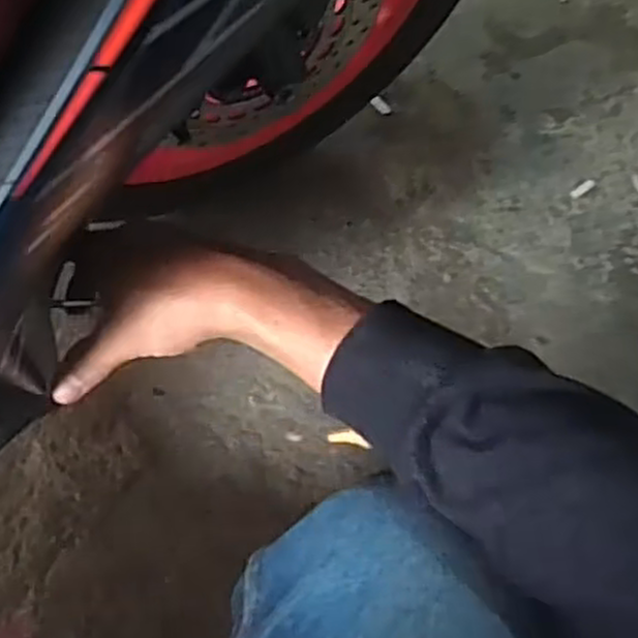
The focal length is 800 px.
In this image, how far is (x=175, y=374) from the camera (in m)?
0.747

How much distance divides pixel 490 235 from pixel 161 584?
0.484m

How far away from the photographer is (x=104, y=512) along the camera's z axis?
2.278 ft

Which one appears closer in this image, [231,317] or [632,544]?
[632,544]

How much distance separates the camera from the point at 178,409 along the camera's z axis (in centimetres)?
73.9

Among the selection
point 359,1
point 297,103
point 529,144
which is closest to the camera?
point 359,1

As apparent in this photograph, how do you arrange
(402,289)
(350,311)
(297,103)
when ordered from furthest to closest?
1. (402,289)
2. (297,103)
3. (350,311)

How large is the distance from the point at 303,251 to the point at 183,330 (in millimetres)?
456

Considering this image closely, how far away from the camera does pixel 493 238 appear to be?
882 millimetres

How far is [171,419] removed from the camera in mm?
734

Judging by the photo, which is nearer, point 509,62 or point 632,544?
point 632,544

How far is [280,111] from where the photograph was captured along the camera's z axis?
0.708 m

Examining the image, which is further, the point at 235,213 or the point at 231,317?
the point at 235,213

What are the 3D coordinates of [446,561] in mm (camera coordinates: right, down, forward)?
(49, 97, 354)

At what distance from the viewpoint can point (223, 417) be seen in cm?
74.3

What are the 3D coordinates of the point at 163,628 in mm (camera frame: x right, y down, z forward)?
(-130, 249, 673)

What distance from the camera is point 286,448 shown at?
73.3cm

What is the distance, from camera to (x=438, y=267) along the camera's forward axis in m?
0.836

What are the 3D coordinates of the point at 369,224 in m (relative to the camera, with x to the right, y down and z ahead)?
(0.049, -0.101, 0.845)

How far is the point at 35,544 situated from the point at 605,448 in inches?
20.52

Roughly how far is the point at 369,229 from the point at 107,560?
1.348 feet

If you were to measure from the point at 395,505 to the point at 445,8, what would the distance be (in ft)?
1.747

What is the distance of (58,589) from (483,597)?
0.434m
